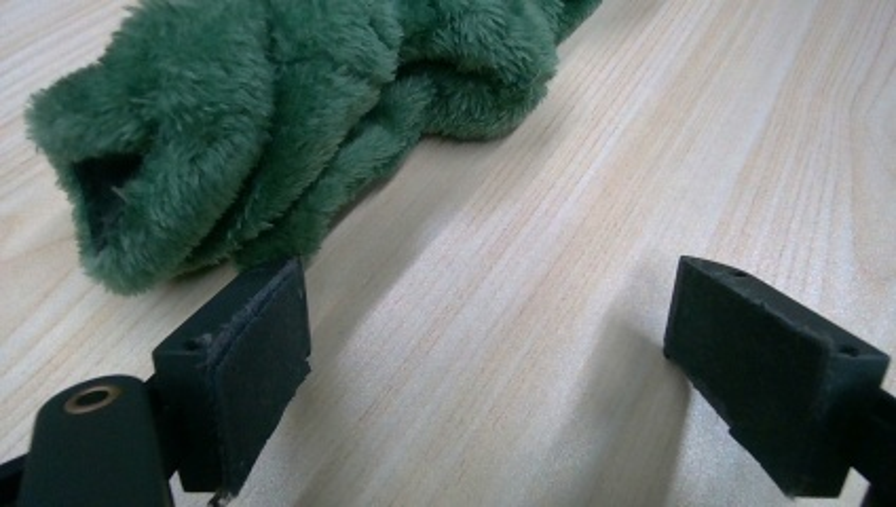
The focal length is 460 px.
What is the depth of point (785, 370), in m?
0.065
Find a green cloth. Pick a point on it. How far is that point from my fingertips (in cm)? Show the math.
Where the fingertips would meet: pixel (487, 284), depth ≈ 11.4 cm
Green cloth: pixel (252, 104), depth ≈ 7.8 cm
Forward = object depth - fingertip depth = 7.8 - 11.4 = -3.6 cm
Right of the fingertips ≈ -4.3 cm
Down from the fingertips ≈ -3.3 cm
Distance = √(forward² + right² + down²) = √((-3.6)² + (-4.3)² + (-3.3)²) = 6.5 cm
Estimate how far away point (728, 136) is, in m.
0.133
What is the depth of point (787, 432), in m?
0.065
